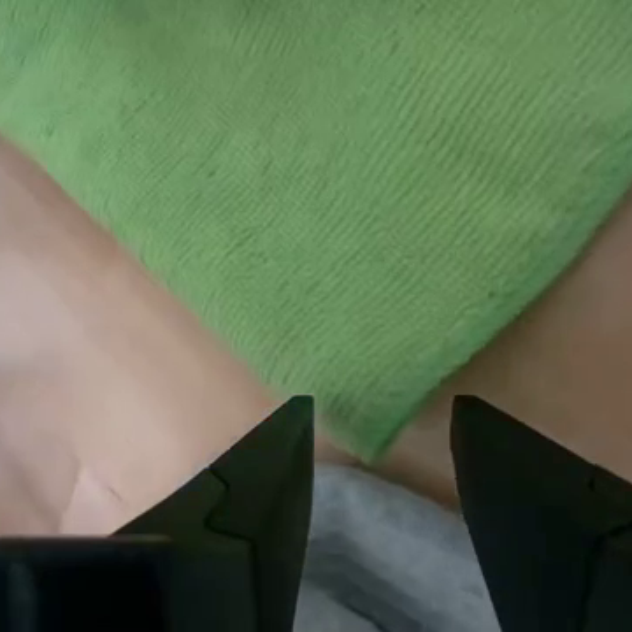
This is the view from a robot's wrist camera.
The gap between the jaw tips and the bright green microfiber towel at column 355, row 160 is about 5.3 cm.
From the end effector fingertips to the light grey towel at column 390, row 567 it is 3.8 cm.
